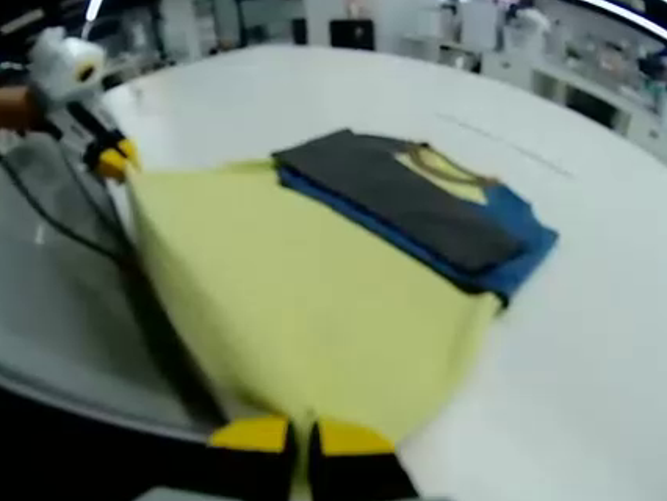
i need the depth for the spot at pixel x=246, y=431
(in inches) Round it. around 4 in
How far is the spot at pixel x=401, y=46 from where the picture was taken (inches)? Round it. around 101 in
which one closer to camera, the spot at pixel x=487, y=462 or the spot at pixel x=486, y=266? the spot at pixel x=487, y=462
What's the distance to the spot at pixel x=287, y=113 from the camera position (inches)? Round it. around 23 in
how far the spot at pixel x=523, y=64 from the spot at pixel x=486, y=266
(in inches) Round it. around 94 in
